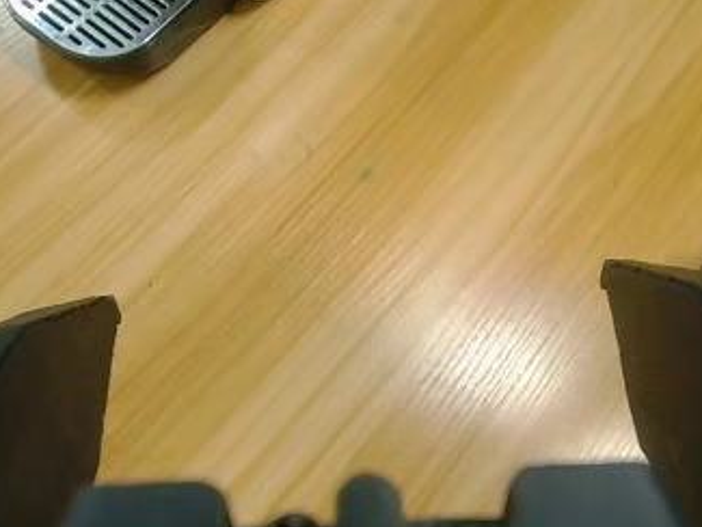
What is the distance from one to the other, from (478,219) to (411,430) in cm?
11.6

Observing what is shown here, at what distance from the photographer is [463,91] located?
36.5 centimetres

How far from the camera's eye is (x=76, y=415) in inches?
4.11

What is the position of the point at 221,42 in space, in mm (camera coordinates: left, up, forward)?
(69, 117, 361)

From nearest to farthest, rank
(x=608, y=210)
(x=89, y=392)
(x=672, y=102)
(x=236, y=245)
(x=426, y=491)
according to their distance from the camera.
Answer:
(x=89, y=392), (x=426, y=491), (x=236, y=245), (x=608, y=210), (x=672, y=102)

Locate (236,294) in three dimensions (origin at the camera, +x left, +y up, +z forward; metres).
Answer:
(0.055, -0.015, 0.307)

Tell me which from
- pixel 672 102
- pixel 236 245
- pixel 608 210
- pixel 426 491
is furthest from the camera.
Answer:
pixel 672 102

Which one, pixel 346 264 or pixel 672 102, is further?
pixel 672 102

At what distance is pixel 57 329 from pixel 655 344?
9.7 cm

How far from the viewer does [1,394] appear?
0.277ft

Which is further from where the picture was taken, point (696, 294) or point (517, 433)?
point (517, 433)

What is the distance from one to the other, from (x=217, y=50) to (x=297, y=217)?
10.5 cm

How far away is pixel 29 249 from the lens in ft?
1.004

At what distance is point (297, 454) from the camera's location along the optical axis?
281 millimetres

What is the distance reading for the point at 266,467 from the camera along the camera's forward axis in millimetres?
277

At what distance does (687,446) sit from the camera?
3.61 inches

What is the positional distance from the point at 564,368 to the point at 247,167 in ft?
0.614

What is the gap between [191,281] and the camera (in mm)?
307

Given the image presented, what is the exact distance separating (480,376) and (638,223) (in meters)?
0.123

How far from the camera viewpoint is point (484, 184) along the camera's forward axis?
34.4cm

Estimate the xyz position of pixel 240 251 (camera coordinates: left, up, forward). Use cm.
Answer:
(5.4, 0.5, 31.6)

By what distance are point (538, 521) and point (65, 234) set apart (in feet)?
0.992

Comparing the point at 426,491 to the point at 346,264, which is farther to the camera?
the point at 346,264
